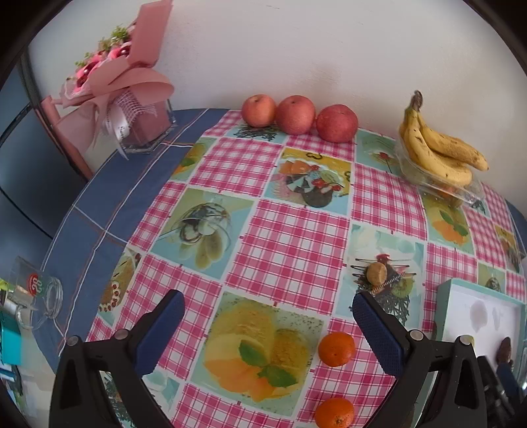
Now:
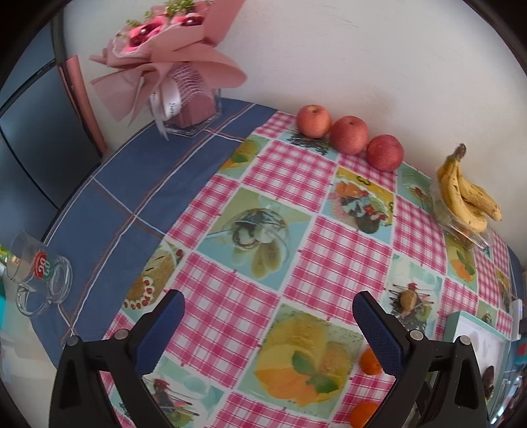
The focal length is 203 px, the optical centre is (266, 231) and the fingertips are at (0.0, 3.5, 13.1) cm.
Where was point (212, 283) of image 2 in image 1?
[163, 279]
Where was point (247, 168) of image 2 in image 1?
[194, 169]
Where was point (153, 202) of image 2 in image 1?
[118, 217]
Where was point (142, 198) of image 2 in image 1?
[110, 215]
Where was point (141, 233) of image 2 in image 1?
[109, 245]
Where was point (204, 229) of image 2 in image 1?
[157, 232]
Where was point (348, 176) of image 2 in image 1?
[295, 155]
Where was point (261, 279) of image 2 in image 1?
[204, 270]
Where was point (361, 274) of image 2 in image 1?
[313, 251]
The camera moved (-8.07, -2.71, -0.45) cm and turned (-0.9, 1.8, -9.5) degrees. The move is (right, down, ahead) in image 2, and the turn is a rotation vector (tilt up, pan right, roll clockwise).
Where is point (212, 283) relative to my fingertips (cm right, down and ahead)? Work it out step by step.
Same point in image 1: (163, 279)
Lens distortion: too large to triangulate
Depth ≈ 22.5 cm
Right of the camera ≈ -6.3 cm
Down from the camera ≈ 6.0 cm
From the fingertips = (right, down, depth) − fingertips = (-6.3, 6.0, 22.5) − (0.0, 3.5, 13.1) = (-6.3, 2.5, 9.4) cm
If I closed now, would that point be between the fingertips? no
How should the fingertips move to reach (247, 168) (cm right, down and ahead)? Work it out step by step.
Same point in image 1: (194, 169)
Lens distortion: too large to triangulate
Depth ≈ 31.1 cm
Right of the camera ≈ -3.2 cm
Down from the camera ≈ -10.1 cm
From the fingertips = (right, down, depth) − fingertips = (-3.2, -10.1, 31.1) − (0.0, 3.5, 13.1) = (-3.2, -13.6, 18.0) cm
If I closed now, would that point be between the fingertips? no
